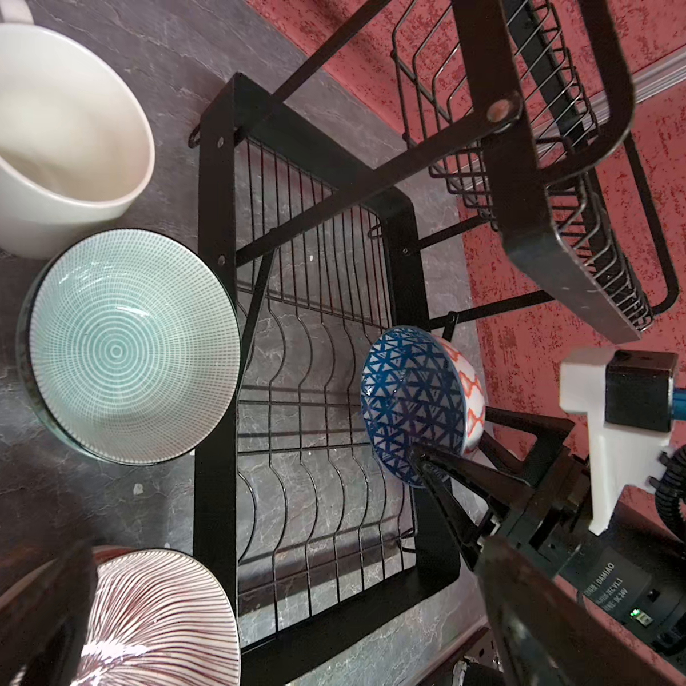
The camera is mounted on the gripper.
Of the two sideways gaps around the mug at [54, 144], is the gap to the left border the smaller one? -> Yes.
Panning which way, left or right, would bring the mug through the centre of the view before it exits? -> Left.
